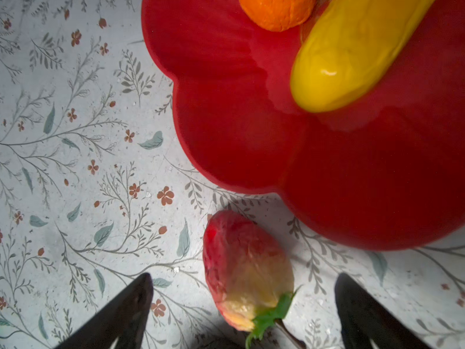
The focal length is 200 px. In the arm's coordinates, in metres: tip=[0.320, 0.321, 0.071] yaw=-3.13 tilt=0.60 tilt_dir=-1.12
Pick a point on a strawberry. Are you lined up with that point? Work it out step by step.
Strawberry: pixel (249, 275)
Where the gripper would land if lowered vertically: (253, 277)
Error right in the picture: about -0.002 m
Error up in the picture: about 0.000 m
Picture right, in the arm's axes = (cos(yaw), sin(yaw)) = (cos(-3.13), sin(-3.13)) = (-1.000, -0.012)
Picture up, in the arm's axes = (-sin(yaw), cos(yaw)) = (0.012, -1.000)
Move = error right * picture right + error up * picture up = -0.002 * (-1.000, -0.012) + 0.000 * (0.012, -1.000) = (0.002, 0.000) m
Goal = tip + move = (0.320, 0.321) + (0.002, 0.000) = (0.322, 0.321) m
Distance to move = sqrt(0.002^2 + 0.000^2) = 0.002 m
Lined up (within 0.02 m)? 0.002 < 0.02, so yes
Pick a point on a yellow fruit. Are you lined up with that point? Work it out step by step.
Yellow fruit: pixel (361, 33)
Where the gripper would land if lowered vertically: (253, 277)
Error right in the picture: about 0.050 m
Error up in the picture: about 0.106 m
Picture right, in the arm's axes = (cos(yaw), sin(yaw)) = (cos(-3.13), sin(-3.13)) = (-1.000, -0.012)
Picture up, in the arm's axes = (-sin(yaw), cos(yaw)) = (0.012, -1.000)
Move = error right * picture right + error up * picture up = 0.050 * (-1.000, -0.012) + 0.106 * (0.012, -1.000) = (-0.049, -0.107) m
Goal = tip + move = (0.320, 0.321) + (-0.049, -0.107) = (0.271, 0.214) m
Distance to move = sqrt((-0.049)^2 + (-0.107)^2) = 0.118 m
Lined up (within 0.02 m)? 0.118 >= 0.02, so no
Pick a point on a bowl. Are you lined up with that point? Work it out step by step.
Bowl: pixel (384, 170)
Where the gripper would land if lowered vertically: (253, 277)
Error right in the picture: about 0.069 m
Error up in the picture: about 0.053 m
Picture right, in the arm's axes = (cos(yaw), sin(yaw)) = (cos(-3.13), sin(-3.13)) = (-1.000, -0.012)
Picture up, in the arm's axes = (-sin(yaw), cos(yaw)) = (0.012, -1.000)
Move = error right * picture right + error up * picture up = 0.069 * (-1.000, -0.012) + 0.053 * (0.012, -1.000) = (-0.068, -0.054) m
Goal = tip + move = (0.320, 0.321) + (-0.068, -0.054) = (0.252, 0.267) m
Distance to move = sqrt((-0.068)^2 + (-0.054)^2) = 0.087 m
Lined up (within 0.02 m)? 0.087 >= 0.02, so no
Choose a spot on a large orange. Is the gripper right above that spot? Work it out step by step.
Large orange: pixel (277, 15)
Where the gripper would land if lowered vertically: (253, 277)
Error right in the picture: about 0.011 m
Error up in the picture: about 0.145 m
Picture right, in the arm's axes = (cos(yaw), sin(yaw)) = (cos(-3.13), sin(-3.13)) = (-1.000, -0.012)
Picture up, in the arm's axes = (-sin(yaw), cos(yaw)) = (0.012, -1.000)
Move = error right * picture right + error up * picture up = 0.011 * (-1.000, -0.012) + 0.145 * (0.012, -1.000) = (-0.009, -0.145) m
Goal = tip + move = (0.320, 0.321) + (-0.009, -0.145) = (0.311, 0.176) m
Distance to move = sqrt((-0.009)^2 + (-0.145)^2) = 0.145 m
Lined up (within 0.02 m)? 0.145 >= 0.02, so no
